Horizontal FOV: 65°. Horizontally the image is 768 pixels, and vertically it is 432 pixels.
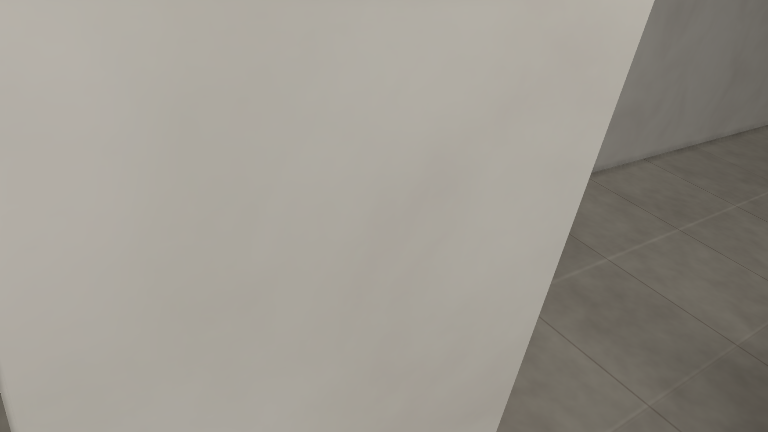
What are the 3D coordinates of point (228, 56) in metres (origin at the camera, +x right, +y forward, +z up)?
(-0.078, 0.301, 0.080)

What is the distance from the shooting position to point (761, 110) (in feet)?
14.625

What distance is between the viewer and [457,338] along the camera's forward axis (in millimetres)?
589

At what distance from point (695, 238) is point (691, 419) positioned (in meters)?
1.284

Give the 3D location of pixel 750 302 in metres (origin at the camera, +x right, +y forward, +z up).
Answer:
(1.548, 2.536, -0.365)

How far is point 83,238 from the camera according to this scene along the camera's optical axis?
11.99 inches

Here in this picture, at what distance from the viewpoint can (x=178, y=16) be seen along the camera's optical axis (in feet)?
0.908

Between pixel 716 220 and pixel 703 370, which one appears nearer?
pixel 703 370

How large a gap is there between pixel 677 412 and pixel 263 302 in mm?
1929

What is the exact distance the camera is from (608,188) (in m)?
3.286

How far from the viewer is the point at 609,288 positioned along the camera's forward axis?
2472 millimetres

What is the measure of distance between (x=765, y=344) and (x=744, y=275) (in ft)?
1.629

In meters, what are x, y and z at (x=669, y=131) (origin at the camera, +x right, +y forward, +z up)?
(1.778, 3.740, 0.526)

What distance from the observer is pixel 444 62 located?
1.281 feet

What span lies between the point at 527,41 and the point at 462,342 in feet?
0.998

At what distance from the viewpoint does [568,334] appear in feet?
7.169

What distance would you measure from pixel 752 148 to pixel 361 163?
459.8 cm

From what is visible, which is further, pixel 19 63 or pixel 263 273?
pixel 263 273

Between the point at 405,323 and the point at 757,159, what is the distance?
429.9 centimetres

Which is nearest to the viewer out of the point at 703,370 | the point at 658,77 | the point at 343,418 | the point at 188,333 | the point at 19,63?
the point at 19,63

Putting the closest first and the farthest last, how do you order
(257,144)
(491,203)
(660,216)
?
(257,144) → (491,203) → (660,216)

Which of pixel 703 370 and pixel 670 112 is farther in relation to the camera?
pixel 670 112

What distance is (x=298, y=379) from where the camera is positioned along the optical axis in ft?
1.544
